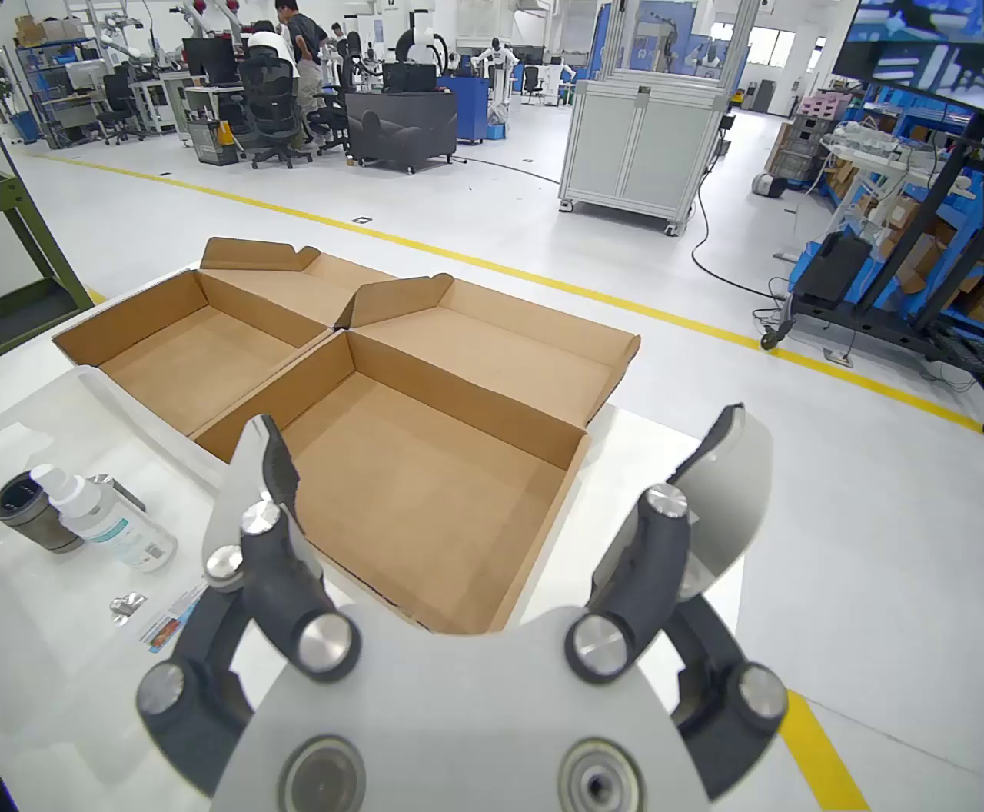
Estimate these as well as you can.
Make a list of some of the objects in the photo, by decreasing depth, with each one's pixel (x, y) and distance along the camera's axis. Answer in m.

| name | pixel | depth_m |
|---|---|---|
| black office chair | [532, 84] | 5.052 |
| black office chair | [120, 99] | 3.876 |
| black office chair | [330, 121] | 3.573 |
| blue cabinet | [470, 94] | 3.482 |
| black computer monitor | [214, 58] | 3.238 |
| black office chair | [273, 110] | 3.193 |
| open brown cardboard box | [187, 345] | 0.528 |
| open brown cardboard box | [437, 440] | 0.421 |
| white spray bottle | [98, 514] | 0.259 |

